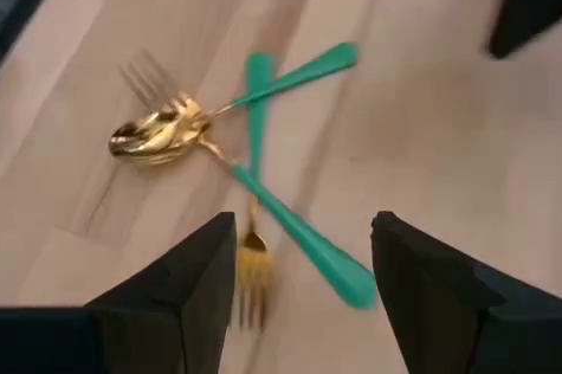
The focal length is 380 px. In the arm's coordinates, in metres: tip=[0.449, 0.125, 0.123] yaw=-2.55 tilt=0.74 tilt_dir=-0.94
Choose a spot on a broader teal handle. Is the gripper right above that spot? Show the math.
Broader teal handle: at (260, 70)
Going straight down, the gripper lands at: (290, 272)
Error right in the picture ≈ -0.018 m
Error up in the picture ≈ 0.135 m
Picture right, in the arm's axes = (cos(yaw), sin(yaw)) = (cos(-2.55), sin(-2.55)) = (-0.830, -0.558)
Picture up, in the arm's axes = (-sin(yaw), cos(yaw)) = (0.558, -0.830)
Move = error right · picture right + error up · picture up = -0.018 · (-0.830, -0.558) + 0.135 · (0.558, -0.830) = (0.090, -0.102) m
New position = tip + move = (0.449, 0.125) + (0.090, -0.102) = (0.539, 0.023) m
Distance to move = √(0.090² + (-0.102)²) = 0.136 m
Lined up (within 0.02 m)? 0.136 ≥ 0.02, so no
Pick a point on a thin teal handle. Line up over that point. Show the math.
Thin teal handle: at (350, 278)
Going straight down, the gripper lands at: (290, 272)
Error right in the picture ≈ 0.035 m
Error up in the picture ≈ -0.004 m
Picture right, in the arm's axes = (cos(yaw), sin(yaw)) = (cos(-2.55), sin(-2.55)) = (-0.830, -0.558)
Picture up, in the arm's axes = (-sin(yaw), cos(yaw)) = (0.558, -0.830)
Move = error right · picture right + error up · picture up = 0.035 · (-0.830, -0.558) + (-0.004) · (0.558, -0.830) = (-0.031, -0.016) m
New position = tip + move = (0.449, 0.125) + (-0.031, -0.016) = (0.418, 0.109) m
Distance to move = √((-0.031)² + (-0.016)²) = 0.035 m
Lined up to begin with (within 0.02 m)? 0.035 ≥ 0.02, so no
